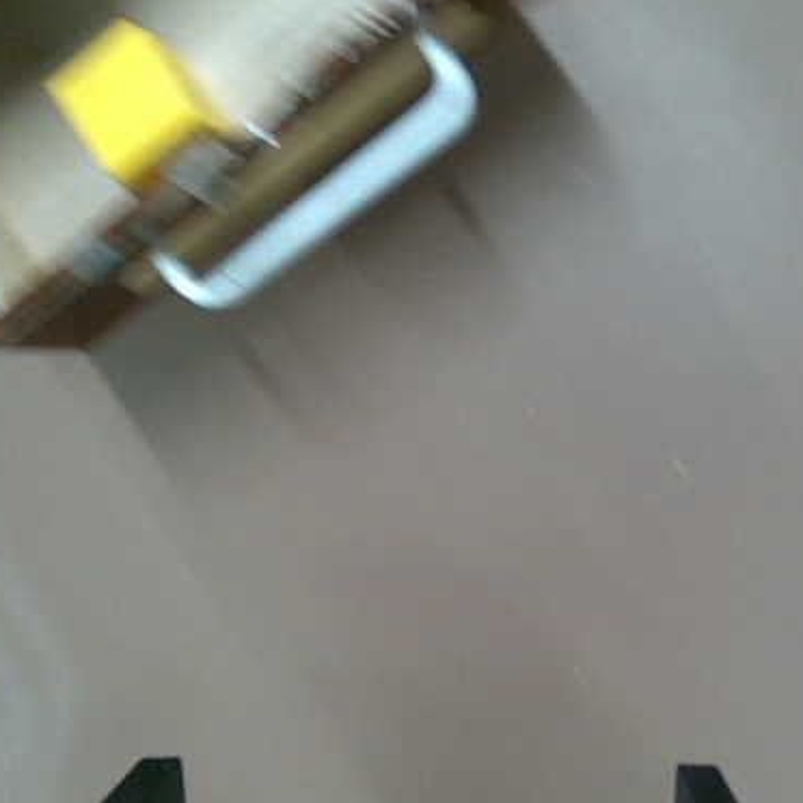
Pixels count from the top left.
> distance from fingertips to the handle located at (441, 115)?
The gap is 31.3 cm.
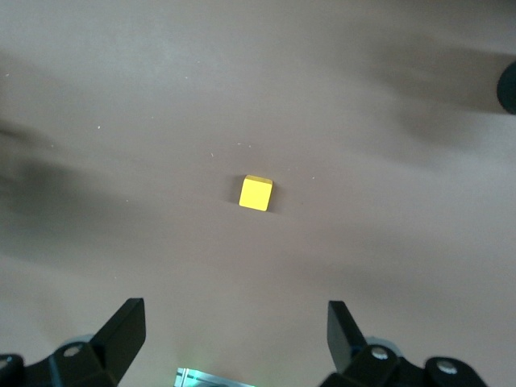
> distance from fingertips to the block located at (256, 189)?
The gap is 38.7 cm.
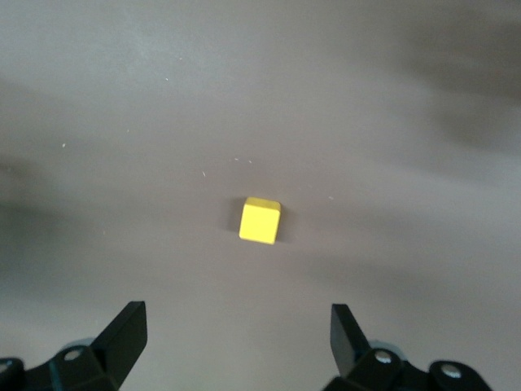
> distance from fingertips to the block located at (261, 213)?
The gap is 27.4 cm.
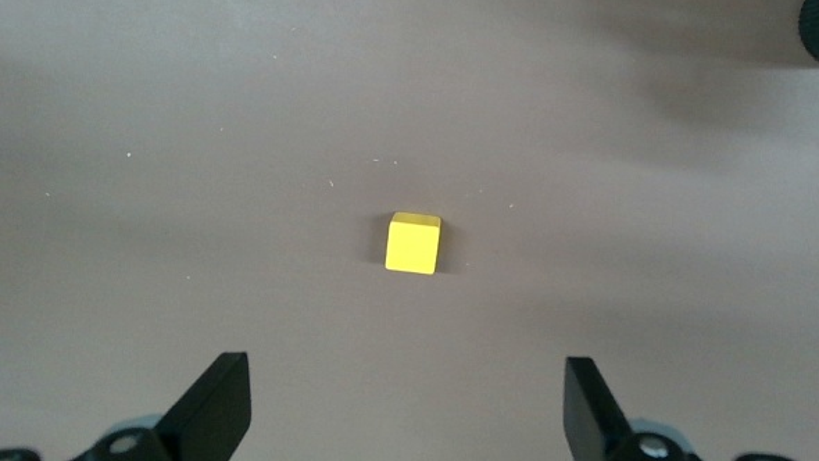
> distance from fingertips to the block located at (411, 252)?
The gap is 37.3 cm.
